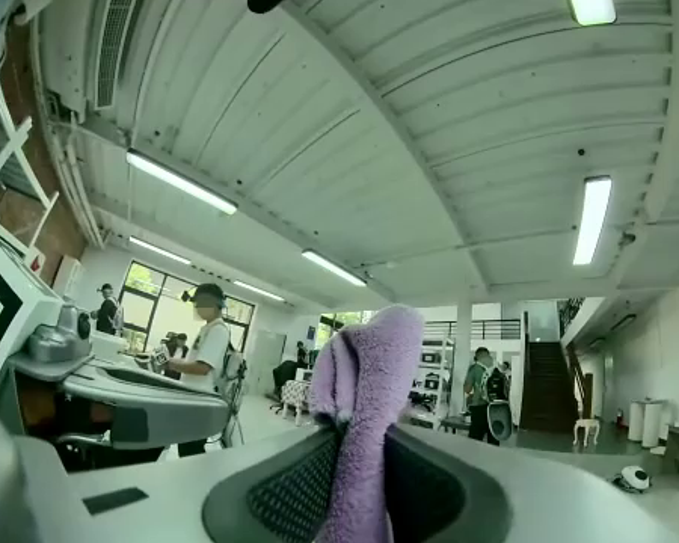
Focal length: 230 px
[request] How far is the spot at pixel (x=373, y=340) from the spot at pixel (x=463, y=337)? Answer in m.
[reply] 4.37
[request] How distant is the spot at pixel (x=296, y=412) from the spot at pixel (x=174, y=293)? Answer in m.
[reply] 4.24
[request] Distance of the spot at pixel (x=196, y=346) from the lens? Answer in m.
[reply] 1.44
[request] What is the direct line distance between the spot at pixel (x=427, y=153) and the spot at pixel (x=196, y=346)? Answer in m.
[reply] 2.53
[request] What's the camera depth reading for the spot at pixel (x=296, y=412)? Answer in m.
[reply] 4.23
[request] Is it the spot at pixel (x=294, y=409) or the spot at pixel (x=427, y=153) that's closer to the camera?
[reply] spot at pixel (x=427, y=153)
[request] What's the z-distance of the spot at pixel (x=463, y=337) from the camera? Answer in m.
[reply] 3.67
